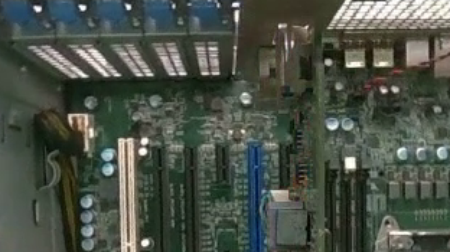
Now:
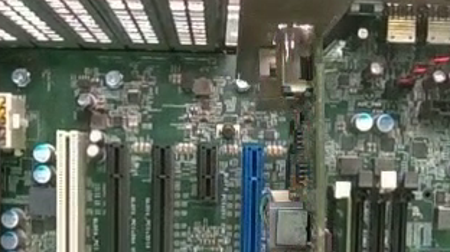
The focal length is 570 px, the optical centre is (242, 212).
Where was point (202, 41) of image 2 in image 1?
[217, 72]
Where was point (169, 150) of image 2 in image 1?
[196, 149]
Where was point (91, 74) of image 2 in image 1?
[139, 98]
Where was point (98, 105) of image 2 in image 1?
[145, 120]
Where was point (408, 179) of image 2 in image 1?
[365, 162]
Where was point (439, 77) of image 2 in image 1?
[383, 90]
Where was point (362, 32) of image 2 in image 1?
[328, 61]
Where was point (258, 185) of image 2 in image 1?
[259, 171]
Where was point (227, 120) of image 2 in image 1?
[235, 126]
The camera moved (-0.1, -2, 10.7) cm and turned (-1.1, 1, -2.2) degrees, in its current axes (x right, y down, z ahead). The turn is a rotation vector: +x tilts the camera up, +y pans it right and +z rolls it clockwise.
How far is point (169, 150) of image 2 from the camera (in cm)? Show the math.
Same point in image 1: (196, 149)
Lens distortion: small
Corrected for the turn = (196, 149) rotated by (1.1, -1, 2.2) degrees = (189, 136)
Shift in x = 189 − 169 = 20 px
Pixels from centre = 189 − 242 = -53 px
Depth = (focal length × move right − pixels from centre × move ahead) / shift = (570 × (-0.1) − (-53) × 10.7) / 20 = (-57 − (-567.1)) / 20 = 510.1 / 20 = 25.5 cm
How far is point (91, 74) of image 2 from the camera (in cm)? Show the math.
Same point in image 1: (139, 98)
Lens distortion: small
Corrected for the turn = (139, 98) rotated by (1.1, -1, 2.2) degrees = (133, 82)
Shift in x = 133 − 91 = 42 px
Pixels from centre = 133 − 242 = -109 px
Depth = (focal length × move right − pixels from centre × move ahead) / shift = (570 × (-0.1) − (-109) × 10.7) / 42 = (-57 − (-1166.3)) / 42 = 1109.3 / 42 = 26.4 cm
